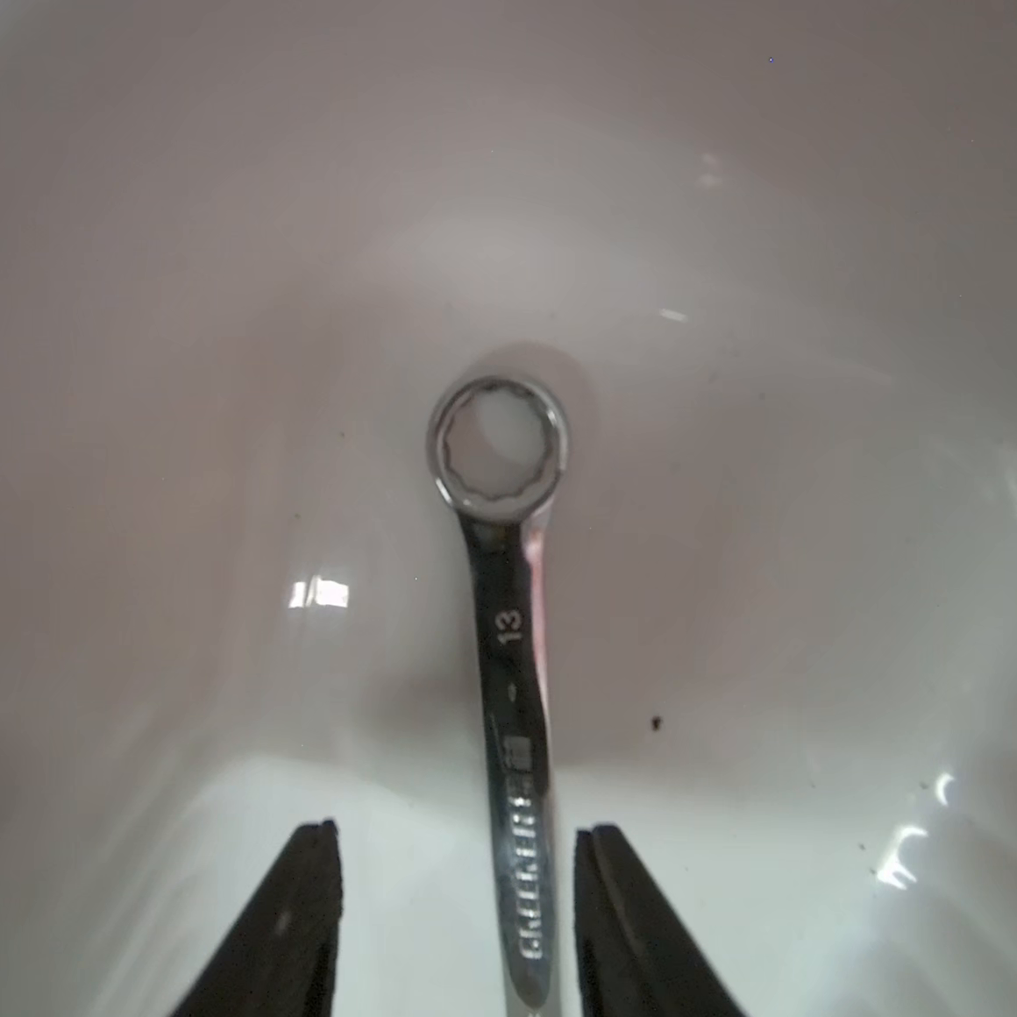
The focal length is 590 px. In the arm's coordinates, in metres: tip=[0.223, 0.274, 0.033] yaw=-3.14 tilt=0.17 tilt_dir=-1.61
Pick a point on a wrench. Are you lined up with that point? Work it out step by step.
Wrench: pixel (511, 636)
Spot straight below the gripper: (478, 754)
Gap right in the image ≈ 0.006 m
Gap up in the image ≈ 0.026 m
Image right, in the arm's axes = (cos(yaw), sin(yaw)) = (cos(-3.14), sin(-3.14)) = (-1.000, -0.002)
Image up, in the arm's axes = (-sin(yaw), cos(yaw)) = (0.002, -1.000)
Move = gap right × image right + gap up × image up = 0.006 × (-1.000, -0.002) + 0.026 × (0.002, -1.000) = (-0.006, -0.026) m
Target = tip + move = (0.223, 0.274) + (-0.006, -0.026) = (0.217, 0.248) m
Length of the move = √((-0.006)² + (-0.026)²) = 0.027 m
Lined up (within 0.02 m)? 0.027 ≥ 0.02, so no
